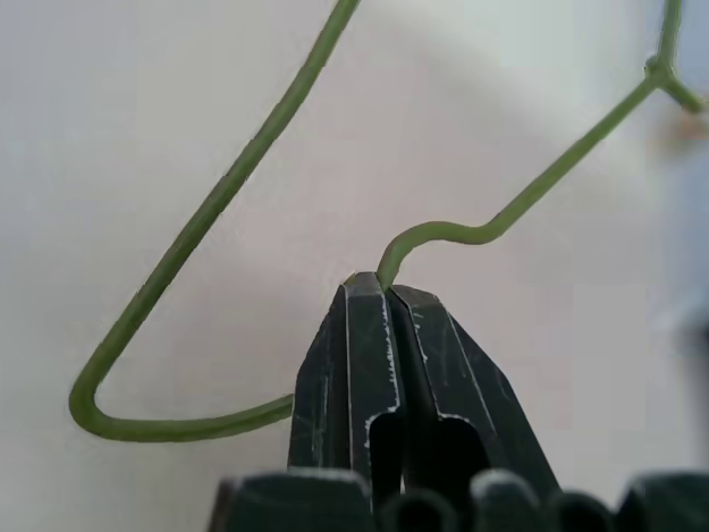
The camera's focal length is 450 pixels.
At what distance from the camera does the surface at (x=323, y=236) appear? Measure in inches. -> 7.8 inches.
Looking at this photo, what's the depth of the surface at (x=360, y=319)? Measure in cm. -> 7.3 centimeters.
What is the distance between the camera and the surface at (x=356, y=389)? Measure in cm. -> 6.1 centimeters.
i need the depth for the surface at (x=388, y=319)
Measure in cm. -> 7.3 centimeters.
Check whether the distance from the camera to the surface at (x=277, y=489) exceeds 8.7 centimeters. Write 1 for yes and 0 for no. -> 0
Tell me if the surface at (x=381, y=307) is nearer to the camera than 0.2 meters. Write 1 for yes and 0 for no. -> 1
